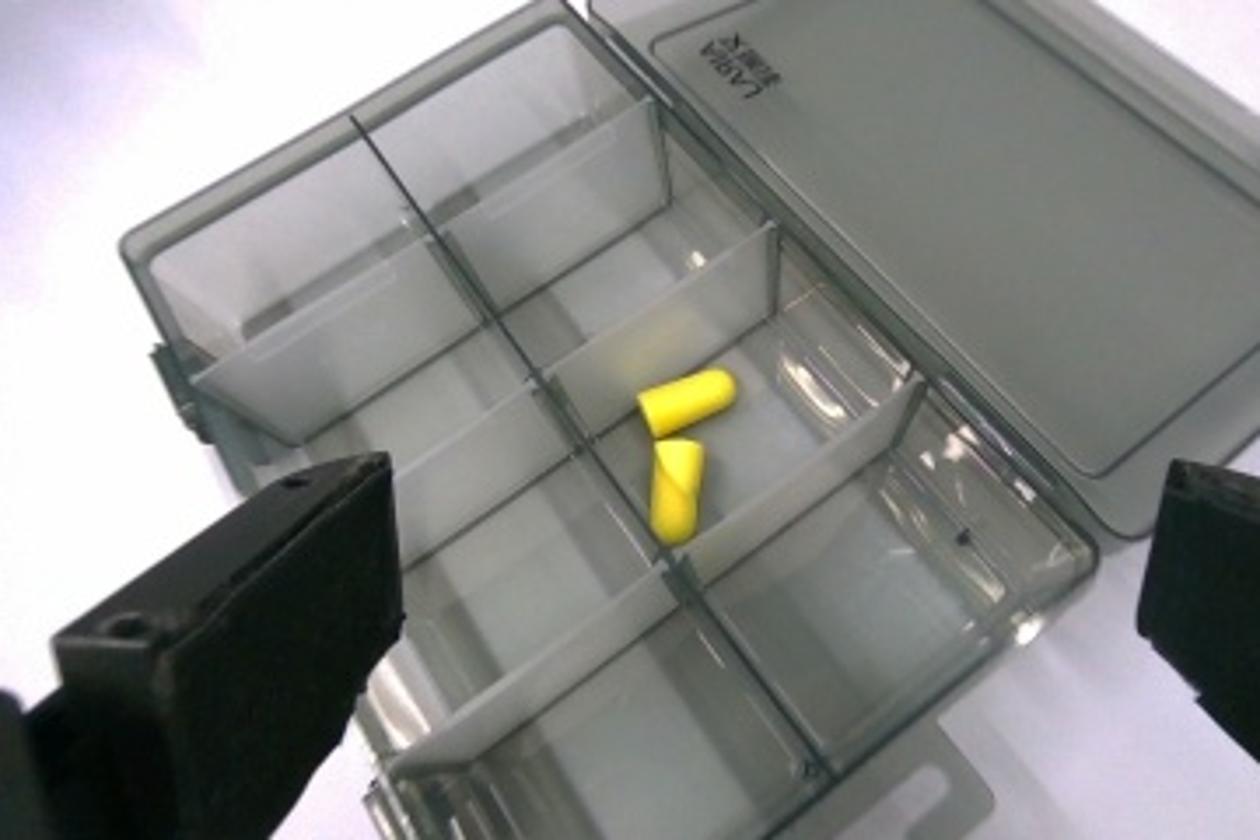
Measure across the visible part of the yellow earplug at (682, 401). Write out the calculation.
Real size ≈ 2.4 cm
Endpoints: (644, 417), (732, 382)
Apparent size = √((732 - 644)² + (417 - 382)²) = 95 px
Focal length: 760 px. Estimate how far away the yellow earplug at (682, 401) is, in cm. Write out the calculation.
Distance = focal length × real size / apparent size = 760 × 2.4 / 95 = 19.2 cm
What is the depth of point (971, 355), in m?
0.197
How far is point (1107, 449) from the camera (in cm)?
18.4
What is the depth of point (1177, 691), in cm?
16.7
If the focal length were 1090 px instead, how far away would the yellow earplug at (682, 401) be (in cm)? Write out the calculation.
Distance = focal length × real size / apparent size = 1090 × 2.4 / 95 = 27.5 cm
